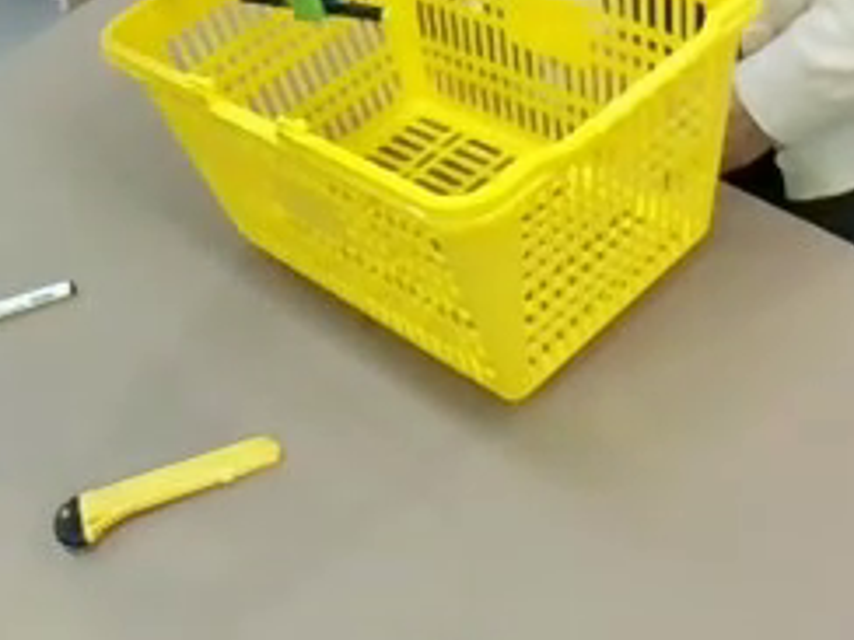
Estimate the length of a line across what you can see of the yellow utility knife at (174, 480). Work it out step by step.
Physical size: about 14.1 cm
Opposite edges: (59, 532), (270, 438)
Size in the image = sqrt((270 - 59)^2 + (532 - 438)^2) = 231 px
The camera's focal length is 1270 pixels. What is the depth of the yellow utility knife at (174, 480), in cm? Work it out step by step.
Distance = focal length * physical size / size in the image = 1270 * 14.1 / 231 = 77.5 cm
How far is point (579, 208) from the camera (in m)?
0.638
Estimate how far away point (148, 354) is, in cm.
86.2
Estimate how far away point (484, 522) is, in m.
0.695
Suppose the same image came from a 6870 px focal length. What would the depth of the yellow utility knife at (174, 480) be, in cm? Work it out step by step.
Distance = focal length * physical size / size in the image = 6870 * 14.1 / 231 = 419.3 cm
